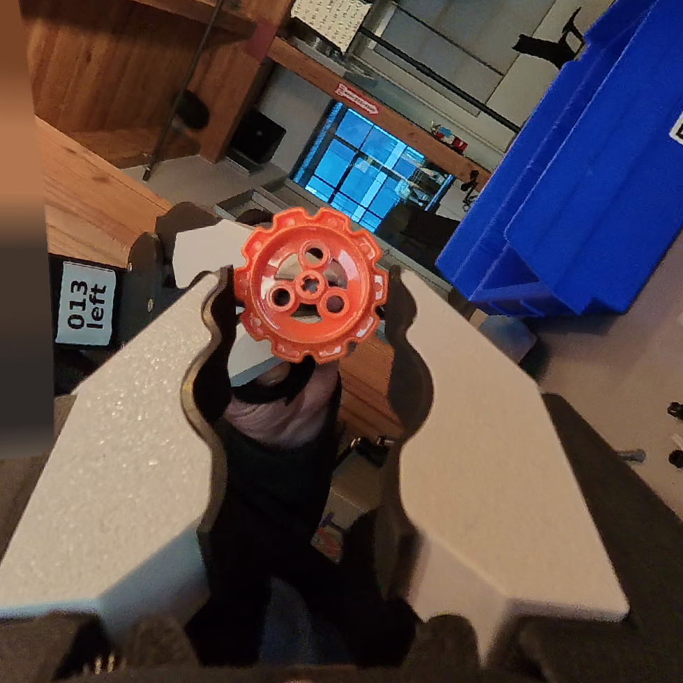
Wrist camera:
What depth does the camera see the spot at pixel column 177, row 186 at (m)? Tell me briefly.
That's 4.562 m.

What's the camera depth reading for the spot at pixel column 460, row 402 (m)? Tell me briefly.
Roughly 0.092 m.

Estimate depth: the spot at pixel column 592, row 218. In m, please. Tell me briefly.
Looks like 0.381 m.

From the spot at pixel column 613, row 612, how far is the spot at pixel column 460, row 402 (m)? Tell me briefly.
0.036 m or so.

